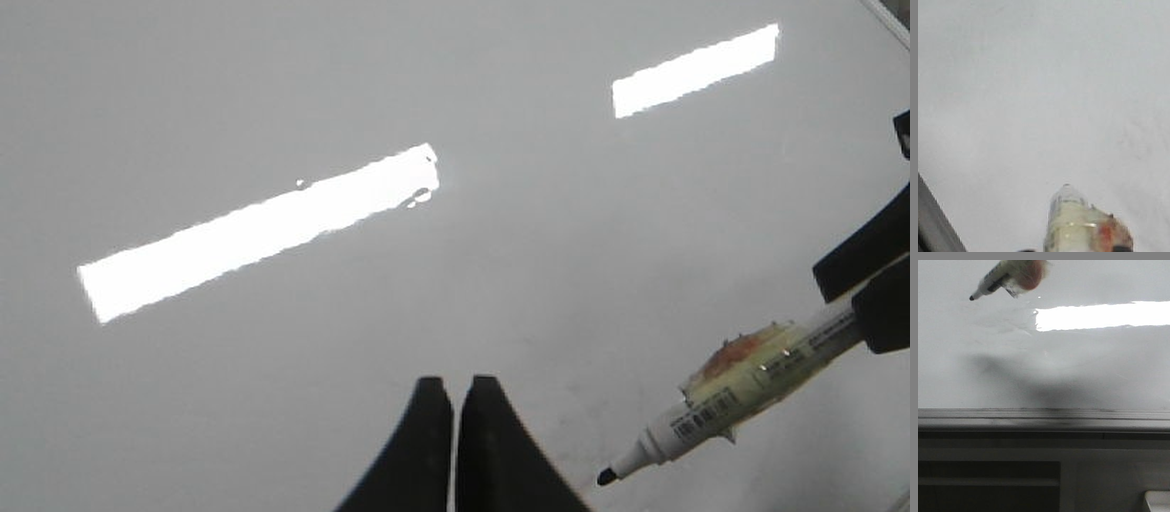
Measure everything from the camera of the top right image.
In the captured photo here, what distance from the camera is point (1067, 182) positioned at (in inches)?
11.29

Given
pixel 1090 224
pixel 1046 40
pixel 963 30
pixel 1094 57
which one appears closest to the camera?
pixel 1090 224

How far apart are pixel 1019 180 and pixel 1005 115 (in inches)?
1.90

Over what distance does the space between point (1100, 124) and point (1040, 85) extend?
0.06m

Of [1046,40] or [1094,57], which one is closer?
[1094,57]

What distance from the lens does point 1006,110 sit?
0.34 meters

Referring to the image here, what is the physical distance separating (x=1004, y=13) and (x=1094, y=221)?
26.5 cm

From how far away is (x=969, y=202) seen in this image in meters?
0.33

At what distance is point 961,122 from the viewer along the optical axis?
360 millimetres

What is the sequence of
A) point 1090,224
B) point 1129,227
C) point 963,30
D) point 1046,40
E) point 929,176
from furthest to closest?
1. point 963,30
2. point 929,176
3. point 1046,40
4. point 1129,227
5. point 1090,224

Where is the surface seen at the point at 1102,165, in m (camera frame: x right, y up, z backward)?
(0.032, -0.021, -0.277)

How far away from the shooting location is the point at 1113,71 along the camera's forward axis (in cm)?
29.4

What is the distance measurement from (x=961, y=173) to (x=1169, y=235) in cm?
15.4

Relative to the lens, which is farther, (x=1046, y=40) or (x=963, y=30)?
(x=963, y=30)

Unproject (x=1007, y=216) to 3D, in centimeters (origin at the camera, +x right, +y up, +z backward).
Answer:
(-2.1, -5.4, -30.5)

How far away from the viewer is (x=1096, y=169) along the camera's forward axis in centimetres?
27.8

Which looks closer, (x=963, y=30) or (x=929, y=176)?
(x=929, y=176)

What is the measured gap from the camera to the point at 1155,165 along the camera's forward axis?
25.8 cm

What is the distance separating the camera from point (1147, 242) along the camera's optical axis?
9.73 inches

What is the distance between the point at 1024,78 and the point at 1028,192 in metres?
0.08

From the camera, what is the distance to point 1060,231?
124 mm

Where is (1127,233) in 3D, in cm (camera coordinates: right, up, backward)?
(4.1, -5.3, -24.8)

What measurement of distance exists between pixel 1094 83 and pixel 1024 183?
0.237 feet
